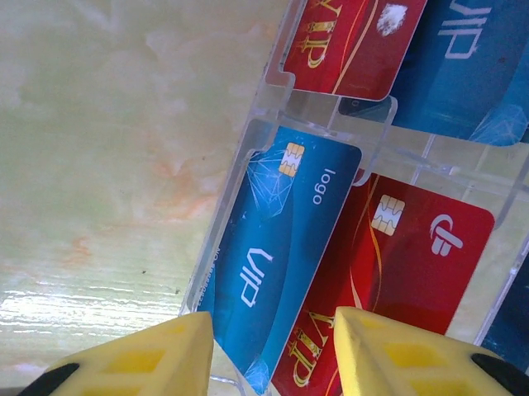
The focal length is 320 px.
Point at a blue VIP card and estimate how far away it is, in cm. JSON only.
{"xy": [296, 183], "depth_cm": 10.8}
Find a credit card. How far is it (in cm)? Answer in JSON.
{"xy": [440, 77], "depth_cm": 9.3}
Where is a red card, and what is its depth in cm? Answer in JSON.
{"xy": [350, 44], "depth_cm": 10.5}
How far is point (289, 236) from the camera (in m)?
0.107
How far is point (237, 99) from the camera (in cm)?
13.0
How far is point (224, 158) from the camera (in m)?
0.134
